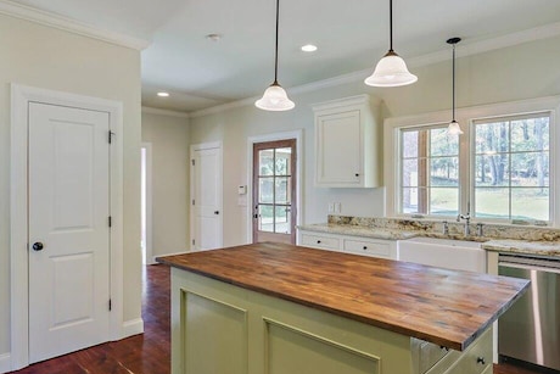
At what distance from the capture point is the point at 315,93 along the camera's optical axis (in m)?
4.74

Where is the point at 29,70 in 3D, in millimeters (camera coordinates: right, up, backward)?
(-1866, 871, -2845)

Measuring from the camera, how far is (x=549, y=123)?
3.09m

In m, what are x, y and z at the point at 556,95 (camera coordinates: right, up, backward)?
(2.22, 0.73, -3.02)

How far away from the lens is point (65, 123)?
9.89 feet

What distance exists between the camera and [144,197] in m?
6.28

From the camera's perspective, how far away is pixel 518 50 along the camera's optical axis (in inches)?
127

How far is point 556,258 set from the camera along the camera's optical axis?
254cm

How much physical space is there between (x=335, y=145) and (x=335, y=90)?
2.65ft

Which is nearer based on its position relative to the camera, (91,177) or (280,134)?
(91,177)

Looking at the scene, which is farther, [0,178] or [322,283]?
[0,178]

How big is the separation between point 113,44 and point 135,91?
42 cm

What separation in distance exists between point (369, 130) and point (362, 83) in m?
0.69

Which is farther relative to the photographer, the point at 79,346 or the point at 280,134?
the point at 280,134

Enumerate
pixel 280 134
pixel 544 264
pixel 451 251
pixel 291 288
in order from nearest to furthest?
pixel 291 288
pixel 544 264
pixel 451 251
pixel 280 134

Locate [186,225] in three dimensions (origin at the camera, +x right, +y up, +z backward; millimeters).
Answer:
(-1653, -695, -6718)

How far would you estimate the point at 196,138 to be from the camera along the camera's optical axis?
6.61 meters

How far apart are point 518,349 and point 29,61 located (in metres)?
4.19

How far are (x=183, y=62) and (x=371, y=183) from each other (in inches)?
93.0

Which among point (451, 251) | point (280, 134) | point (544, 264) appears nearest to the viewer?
point (544, 264)

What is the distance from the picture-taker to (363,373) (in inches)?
52.1

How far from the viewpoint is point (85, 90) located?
123 inches

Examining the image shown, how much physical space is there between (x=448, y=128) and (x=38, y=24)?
353 centimetres
